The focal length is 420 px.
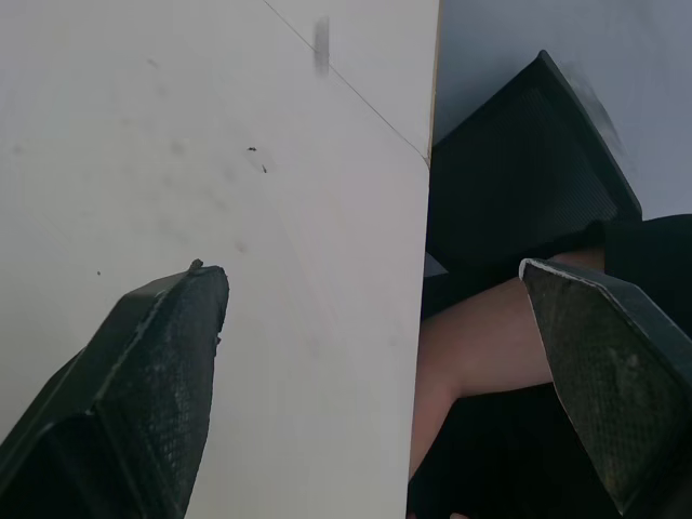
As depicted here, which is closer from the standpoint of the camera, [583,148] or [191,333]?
[191,333]

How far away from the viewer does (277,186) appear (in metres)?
0.24

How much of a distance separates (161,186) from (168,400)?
14.0cm

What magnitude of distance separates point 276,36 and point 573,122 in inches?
18.04

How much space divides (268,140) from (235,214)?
0.06m

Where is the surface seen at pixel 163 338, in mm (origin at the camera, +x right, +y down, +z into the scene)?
(-29, 13, 67)

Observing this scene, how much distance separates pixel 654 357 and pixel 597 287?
0.02 m

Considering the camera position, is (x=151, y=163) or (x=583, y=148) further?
(x=583, y=148)

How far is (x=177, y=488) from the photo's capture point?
2.70 inches

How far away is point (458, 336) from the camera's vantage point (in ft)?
1.21

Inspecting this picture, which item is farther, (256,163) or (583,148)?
(583,148)

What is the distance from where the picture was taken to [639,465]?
0.207 feet

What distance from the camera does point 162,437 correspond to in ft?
0.21

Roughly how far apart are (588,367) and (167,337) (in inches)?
2.87

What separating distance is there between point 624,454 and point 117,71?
22.6 cm

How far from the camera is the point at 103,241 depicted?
0.16 metres

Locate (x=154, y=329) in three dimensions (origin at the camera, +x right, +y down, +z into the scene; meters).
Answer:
(-0.029, 0.011, 0.065)

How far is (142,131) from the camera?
0.19 meters

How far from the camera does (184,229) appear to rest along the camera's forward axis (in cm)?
18.5

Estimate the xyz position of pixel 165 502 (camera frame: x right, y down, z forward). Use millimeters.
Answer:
(-28, 38, 65)

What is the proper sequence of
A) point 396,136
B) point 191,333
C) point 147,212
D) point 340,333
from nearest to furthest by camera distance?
point 191,333, point 147,212, point 340,333, point 396,136

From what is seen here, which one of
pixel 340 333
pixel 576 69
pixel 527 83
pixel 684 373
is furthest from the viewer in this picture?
pixel 576 69

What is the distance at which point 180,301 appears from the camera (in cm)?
7.3
